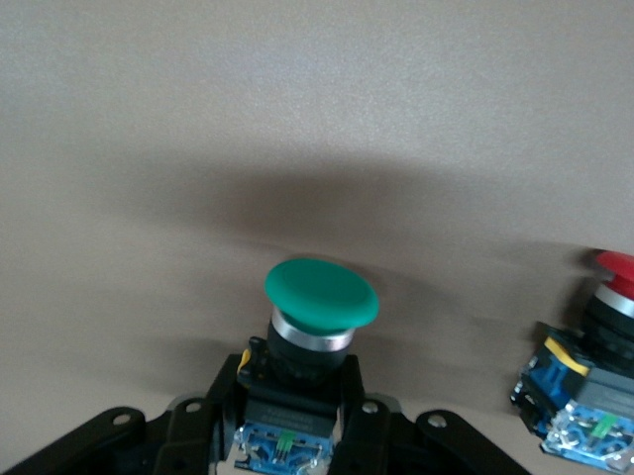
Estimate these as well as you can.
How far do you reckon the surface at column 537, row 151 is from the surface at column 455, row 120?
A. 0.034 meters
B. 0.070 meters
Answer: A
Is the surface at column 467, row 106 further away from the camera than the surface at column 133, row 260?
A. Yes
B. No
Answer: B
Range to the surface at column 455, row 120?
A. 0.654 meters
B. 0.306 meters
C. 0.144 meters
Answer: C
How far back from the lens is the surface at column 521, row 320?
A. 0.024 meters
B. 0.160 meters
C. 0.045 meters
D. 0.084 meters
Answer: B
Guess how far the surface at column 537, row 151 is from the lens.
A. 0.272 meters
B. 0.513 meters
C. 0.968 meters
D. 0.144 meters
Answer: D
